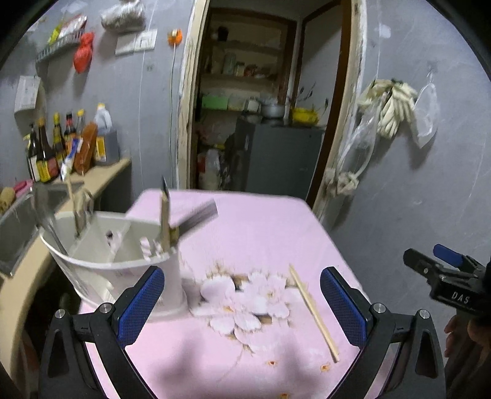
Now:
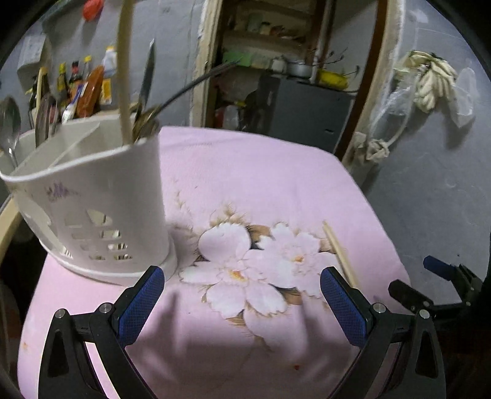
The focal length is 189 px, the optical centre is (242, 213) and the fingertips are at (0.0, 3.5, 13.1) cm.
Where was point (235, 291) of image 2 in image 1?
[227, 318]
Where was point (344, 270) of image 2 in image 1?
[306, 302]
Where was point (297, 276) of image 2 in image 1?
[268, 306]
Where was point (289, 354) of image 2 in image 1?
[266, 354]
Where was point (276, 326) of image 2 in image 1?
[256, 338]
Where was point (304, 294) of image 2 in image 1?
[274, 317]
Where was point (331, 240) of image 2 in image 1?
[294, 277]
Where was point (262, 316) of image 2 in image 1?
[246, 332]
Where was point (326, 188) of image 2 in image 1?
[295, 235]
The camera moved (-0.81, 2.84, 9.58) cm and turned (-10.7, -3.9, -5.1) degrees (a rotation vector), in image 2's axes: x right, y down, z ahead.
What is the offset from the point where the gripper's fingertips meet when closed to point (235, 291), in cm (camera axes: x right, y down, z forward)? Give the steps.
In image 1: (227, 318)
Lens distortion: too large to triangulate
Depth ~ 15.3 cm
Right of the camera ~ -0.6 cm
Down from the camera ~ 6.7 cm
Offset = (right, down, depth) - fingertips = (-0.6, 6.7, 15.3) - (0.0, 3.5, 13.1) = (-0.6, 3.2, 2.2) cm
Between the fingers? no
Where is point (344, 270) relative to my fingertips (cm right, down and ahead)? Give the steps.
In image 1: (306, 302)
Lens distortion: too large to triangulate
Depth ~ 18.9 cm
Right of the camera ~ 11.8 cm
Down from the camera ~ 6.6 cm
Offset = (right, down, depth) - fingertips = (11.8, 6.6, 18.9) - (0.0, 3.5, 13.1) = (11.8, 3.1, 5.8) cm
Between the fingers? no
